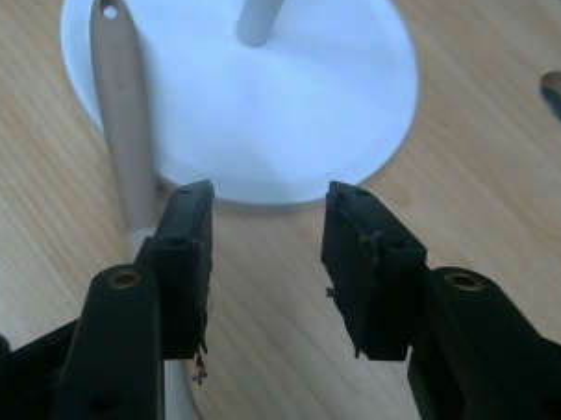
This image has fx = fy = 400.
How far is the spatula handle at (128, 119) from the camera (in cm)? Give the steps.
Physical span ≈ 2.0 cm
Opposite edges: (105, 124), (148, 116)
Span in the image = √((148 − 105)² + (124 − 116)²) = 44 px
Distance from the camera = focal length × physical span / span in the image = 400 × 2.0 / 44 = 18.2 cm
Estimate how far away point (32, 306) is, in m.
0.170
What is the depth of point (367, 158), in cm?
21.7
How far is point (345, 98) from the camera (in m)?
0.230
